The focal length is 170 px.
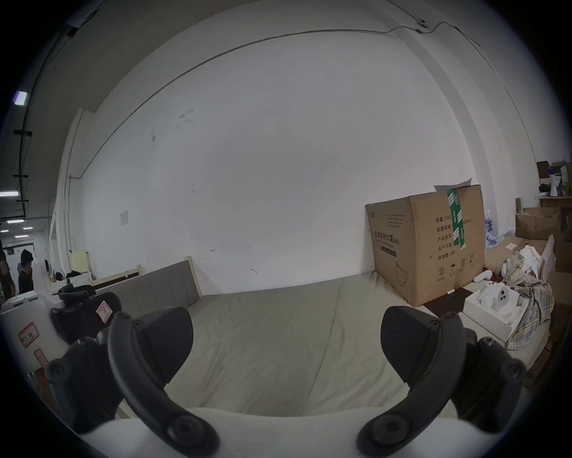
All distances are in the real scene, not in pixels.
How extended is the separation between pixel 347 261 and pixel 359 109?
1262 millimetres

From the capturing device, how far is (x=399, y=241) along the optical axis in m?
0.705

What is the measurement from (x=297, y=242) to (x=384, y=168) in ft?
2.940

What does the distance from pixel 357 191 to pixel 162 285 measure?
1.586 metres

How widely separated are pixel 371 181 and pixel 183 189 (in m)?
1.613

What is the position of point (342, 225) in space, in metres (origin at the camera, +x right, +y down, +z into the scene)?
(0.416, -0.025, 1.196)

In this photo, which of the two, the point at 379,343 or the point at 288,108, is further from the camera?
the point at 288,108

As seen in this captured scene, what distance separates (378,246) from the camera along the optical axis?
1.032 metres

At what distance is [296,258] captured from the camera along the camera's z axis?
1258mm

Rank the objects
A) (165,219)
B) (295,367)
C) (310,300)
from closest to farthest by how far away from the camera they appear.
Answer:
(295,367) < (310,300) < (165,219)

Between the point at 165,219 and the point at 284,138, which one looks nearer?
the point at 284,138

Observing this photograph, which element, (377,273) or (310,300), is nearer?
(310,300)

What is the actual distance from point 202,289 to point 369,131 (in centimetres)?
199.5

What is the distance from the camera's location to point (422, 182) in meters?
1.067

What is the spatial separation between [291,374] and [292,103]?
1.712 metres

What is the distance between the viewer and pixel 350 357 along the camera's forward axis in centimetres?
43.8

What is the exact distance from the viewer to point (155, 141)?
1401mm

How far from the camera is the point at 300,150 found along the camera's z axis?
3.935 feet

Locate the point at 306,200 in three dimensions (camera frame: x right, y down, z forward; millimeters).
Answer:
(152, -208, 1220)

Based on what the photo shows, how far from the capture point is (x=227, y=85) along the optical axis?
124.1 centimetres

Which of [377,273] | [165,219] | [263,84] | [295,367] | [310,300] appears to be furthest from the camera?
[165,219]

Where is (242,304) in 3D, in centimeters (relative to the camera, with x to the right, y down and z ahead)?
(-30.0, 51.6, 106.8)

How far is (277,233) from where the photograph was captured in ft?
4.151
